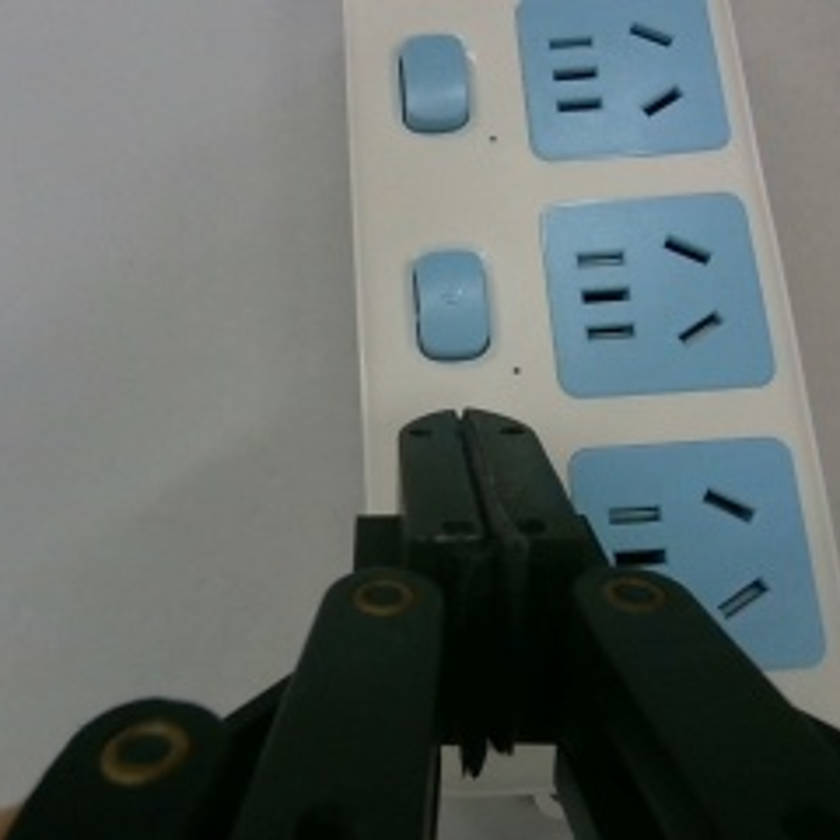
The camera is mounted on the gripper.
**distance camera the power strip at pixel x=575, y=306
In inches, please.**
4.9 inches.

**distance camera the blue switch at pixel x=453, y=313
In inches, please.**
4.9 inches.

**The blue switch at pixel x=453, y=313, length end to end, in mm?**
18 millimetres.

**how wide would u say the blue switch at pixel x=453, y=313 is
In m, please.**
0.011 metres.

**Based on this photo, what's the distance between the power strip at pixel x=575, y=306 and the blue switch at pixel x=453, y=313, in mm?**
20 millimetres.

